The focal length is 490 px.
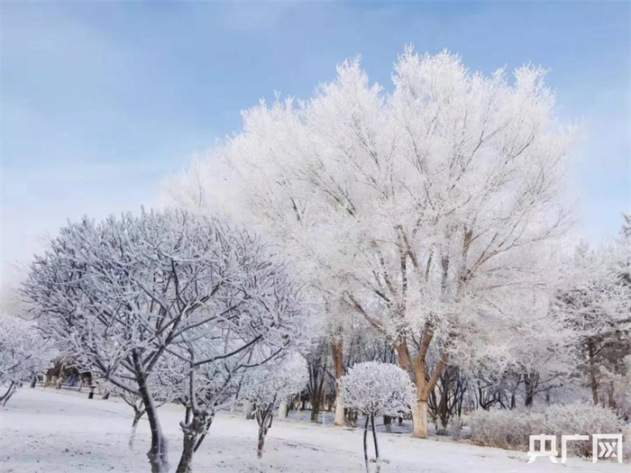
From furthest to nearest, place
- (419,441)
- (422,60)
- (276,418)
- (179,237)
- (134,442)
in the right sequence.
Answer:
1. (276,418)
2. (422,60)
3. (419,441)
4. (134,442)
5. (179,237)

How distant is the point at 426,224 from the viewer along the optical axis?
12.5 meters

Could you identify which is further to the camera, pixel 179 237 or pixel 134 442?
pixel 134 442

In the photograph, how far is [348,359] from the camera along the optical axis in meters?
24.0

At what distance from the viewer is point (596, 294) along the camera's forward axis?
13031 millimetres

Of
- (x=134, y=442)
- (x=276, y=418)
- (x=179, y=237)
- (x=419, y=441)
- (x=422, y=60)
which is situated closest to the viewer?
(x=179, y=237)

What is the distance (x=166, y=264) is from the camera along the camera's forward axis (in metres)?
3.84

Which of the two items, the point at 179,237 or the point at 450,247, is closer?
the point at 179,237

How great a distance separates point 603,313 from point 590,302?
1.42 feet

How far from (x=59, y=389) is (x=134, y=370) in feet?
91.3

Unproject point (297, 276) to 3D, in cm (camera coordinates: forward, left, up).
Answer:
(494, 18, -40)

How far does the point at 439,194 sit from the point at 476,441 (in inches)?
233

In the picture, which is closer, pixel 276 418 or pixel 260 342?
pixel 260 342

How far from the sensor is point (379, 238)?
12.9 meters

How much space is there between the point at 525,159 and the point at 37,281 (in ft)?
37.9

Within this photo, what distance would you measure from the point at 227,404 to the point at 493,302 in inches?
342

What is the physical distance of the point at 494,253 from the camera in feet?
40.8

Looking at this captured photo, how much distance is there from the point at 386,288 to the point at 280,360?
8.80 meters

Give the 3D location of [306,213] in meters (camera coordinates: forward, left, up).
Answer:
(14.68, 0.26, 0.68)

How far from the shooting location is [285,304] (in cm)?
435

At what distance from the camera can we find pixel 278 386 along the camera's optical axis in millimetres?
7262

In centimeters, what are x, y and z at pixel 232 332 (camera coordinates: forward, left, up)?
(511, 87, -100)

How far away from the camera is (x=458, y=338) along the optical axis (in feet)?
40.8
